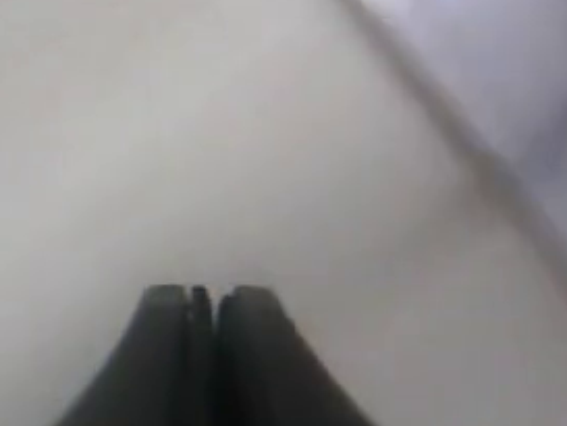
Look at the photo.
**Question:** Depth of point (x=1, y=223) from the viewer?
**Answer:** 11.3 inches

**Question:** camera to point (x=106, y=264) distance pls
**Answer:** 11.4 inches

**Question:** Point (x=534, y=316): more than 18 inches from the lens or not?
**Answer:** no

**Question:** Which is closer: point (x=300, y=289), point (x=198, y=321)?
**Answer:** point (x=198, y=321)

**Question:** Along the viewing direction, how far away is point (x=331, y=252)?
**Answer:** 11.7 inches

